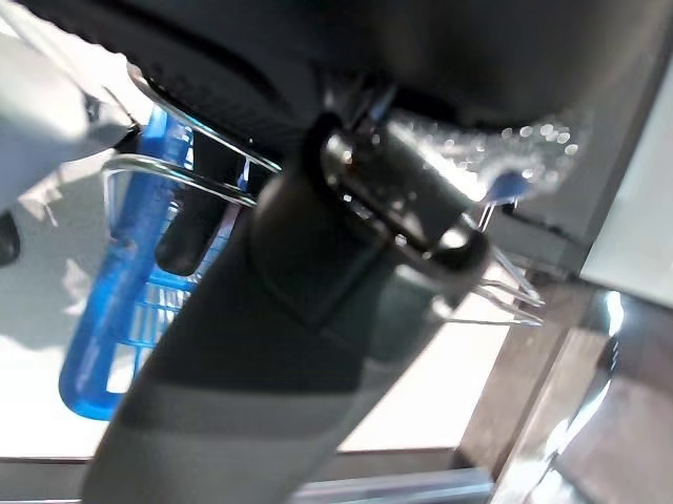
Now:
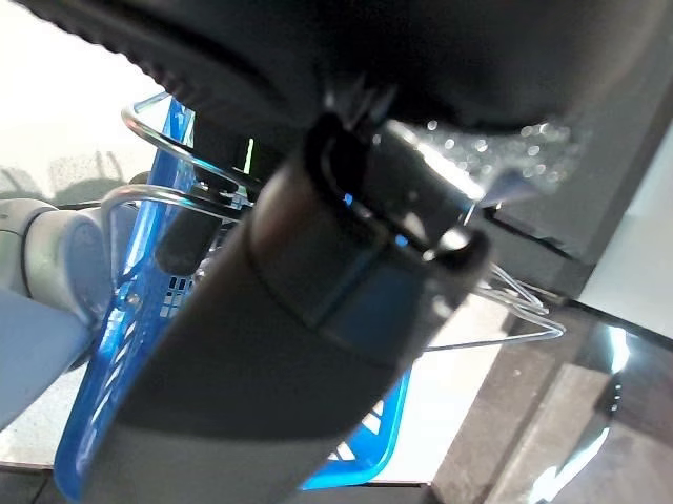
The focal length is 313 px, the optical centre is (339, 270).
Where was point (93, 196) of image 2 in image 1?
hidden
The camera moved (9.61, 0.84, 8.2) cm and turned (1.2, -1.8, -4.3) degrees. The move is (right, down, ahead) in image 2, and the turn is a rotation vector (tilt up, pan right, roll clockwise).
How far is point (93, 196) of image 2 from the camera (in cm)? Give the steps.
In image 1: hidden, so can't triangulate
Depth by eye ≈ 40.7 cm
